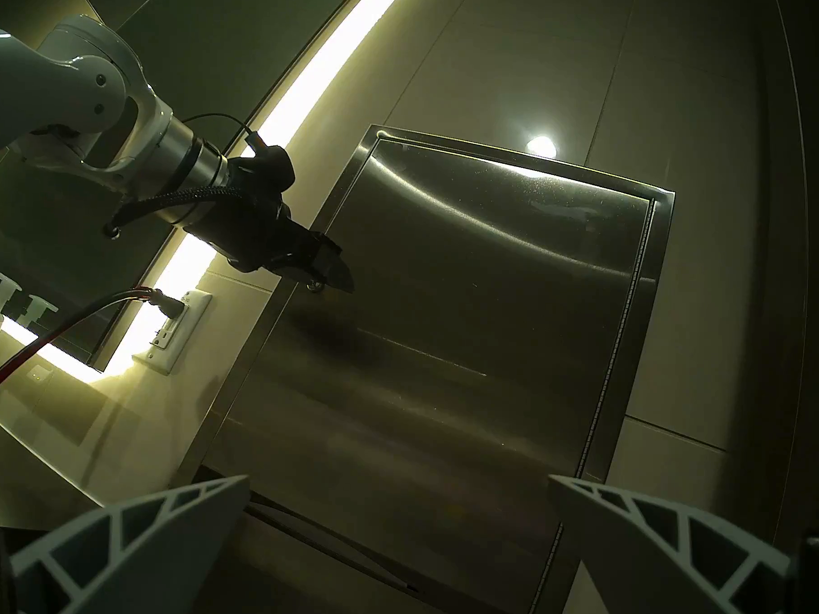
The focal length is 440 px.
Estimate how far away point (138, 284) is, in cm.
54.4
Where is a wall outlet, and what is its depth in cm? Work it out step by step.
Pixel: (161, 356)
Opposite edges: (149, 367), (210, 293)
Size in pixels = √((210 − 149)² + (367 − 293)²) = 96 px
Physical size ≈ 12.6 cm
Depth = focal length × physical size ÷ size in pixels = 440 × 12.6 ÷ 96 = 57.8 cm
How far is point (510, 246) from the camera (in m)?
0.528
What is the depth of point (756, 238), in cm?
48.6
